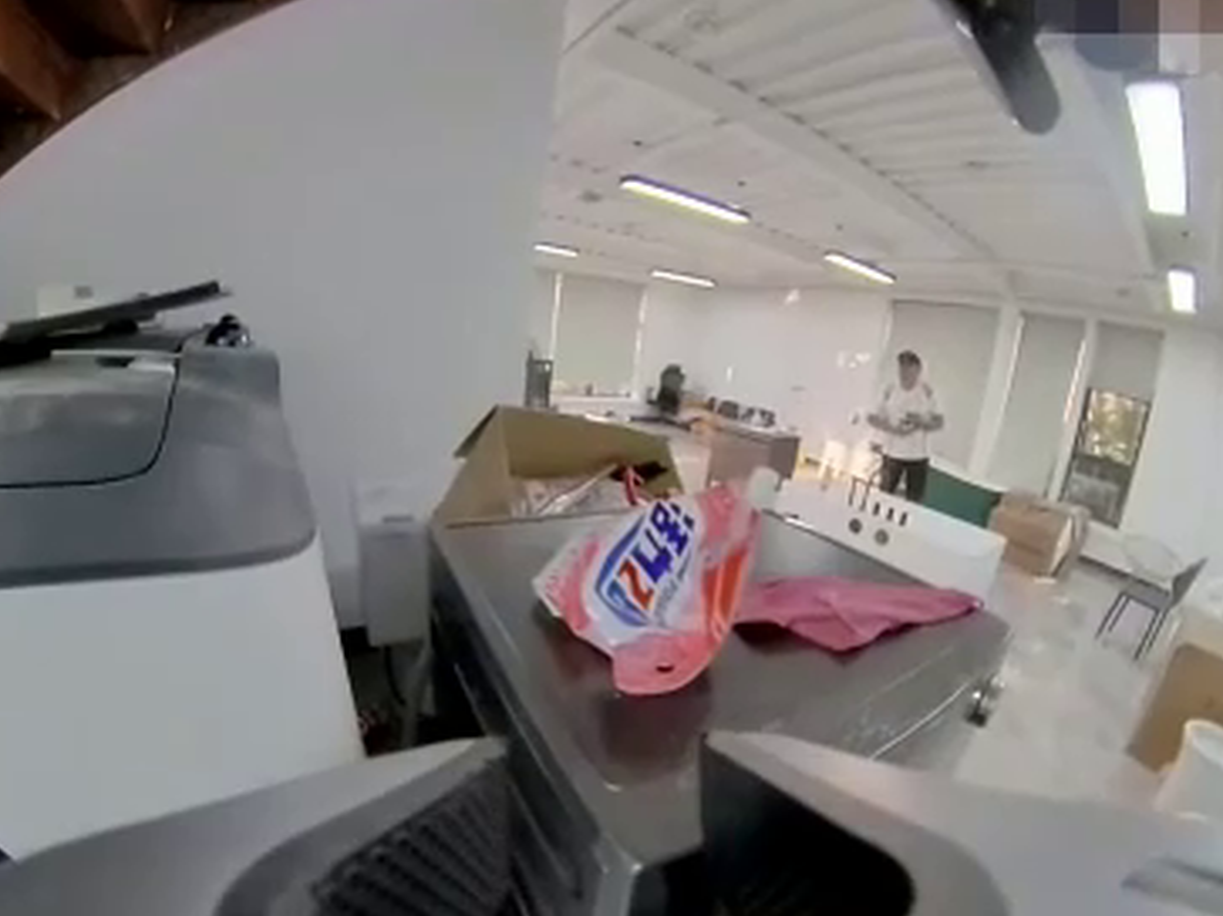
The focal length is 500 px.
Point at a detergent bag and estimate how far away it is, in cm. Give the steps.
Location: (648, 584)
Opposite edges: (595, 641), (750, 506)
Size in pixels = √((750 - 595)² + (641 - 506)²) = 206 px
Real size ≈ 17.5 cm
Distance = focal length × real size / size in pixels = 500 × 17.5 / 206 = 42.5 cm
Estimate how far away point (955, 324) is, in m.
4.782
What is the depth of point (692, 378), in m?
5.419
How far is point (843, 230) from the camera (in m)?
4.217
